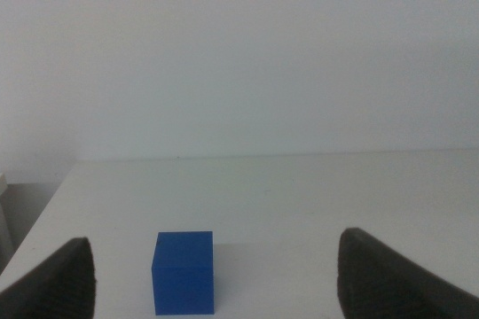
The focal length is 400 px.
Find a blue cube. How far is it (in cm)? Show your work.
Location: (184, 272)
Opposite edges: (152, 273), (213, 273)
Span in pixels = 213 − 152 = 61 px
True span ≈ 4.9 cm
Depth = focal length × true span / span in pixels = 400 × 4.9 / 61 = 32.1 cm
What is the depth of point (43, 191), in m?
0.665
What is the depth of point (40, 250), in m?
0.444
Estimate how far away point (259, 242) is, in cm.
44.1
